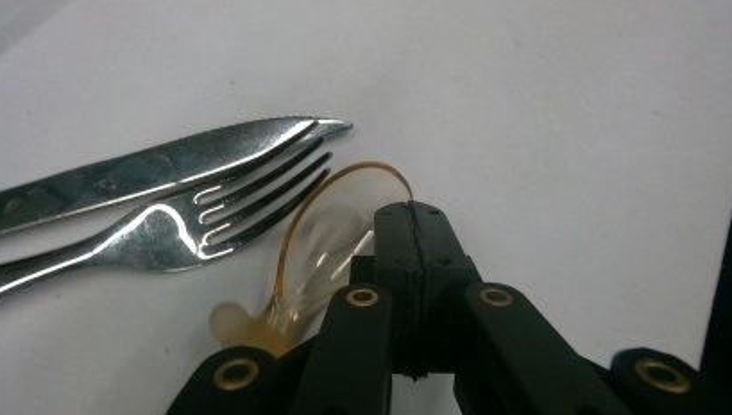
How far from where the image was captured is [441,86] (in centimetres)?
13.5

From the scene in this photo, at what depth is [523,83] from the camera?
138 millimetres

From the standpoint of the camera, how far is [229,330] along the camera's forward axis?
10.0cm

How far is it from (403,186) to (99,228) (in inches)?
3.48

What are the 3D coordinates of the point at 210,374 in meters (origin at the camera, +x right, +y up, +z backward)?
(-0.022, -0.024, -0.054)

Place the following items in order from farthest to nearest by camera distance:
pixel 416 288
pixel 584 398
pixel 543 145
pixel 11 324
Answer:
pixel 543 145, pixel 11 324, pixel 416 288, pixel 584 398

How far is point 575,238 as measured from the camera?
0.385ft

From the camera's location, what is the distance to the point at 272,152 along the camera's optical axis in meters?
0.12

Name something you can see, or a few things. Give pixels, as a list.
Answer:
- clear spoon [317, 254]

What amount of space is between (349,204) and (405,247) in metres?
0.03

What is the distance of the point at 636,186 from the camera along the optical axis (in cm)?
12.5

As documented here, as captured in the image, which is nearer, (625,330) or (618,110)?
(625,330)

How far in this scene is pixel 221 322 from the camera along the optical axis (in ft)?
0.34

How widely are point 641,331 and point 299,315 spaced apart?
9.6 cm

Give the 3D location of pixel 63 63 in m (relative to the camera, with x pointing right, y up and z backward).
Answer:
(-0.101, 0.048, -0.131)

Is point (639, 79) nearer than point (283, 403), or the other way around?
point (283, 403)

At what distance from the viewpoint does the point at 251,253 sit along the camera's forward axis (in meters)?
0.11

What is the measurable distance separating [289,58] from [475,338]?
113mm
